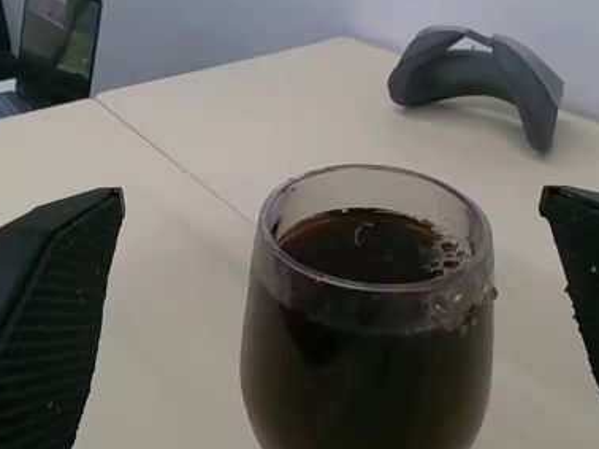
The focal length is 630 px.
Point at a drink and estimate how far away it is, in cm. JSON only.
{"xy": [365, 400], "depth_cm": 14.6}
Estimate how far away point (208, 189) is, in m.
0.510
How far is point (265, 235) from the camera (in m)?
0.160
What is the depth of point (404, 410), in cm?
14.7
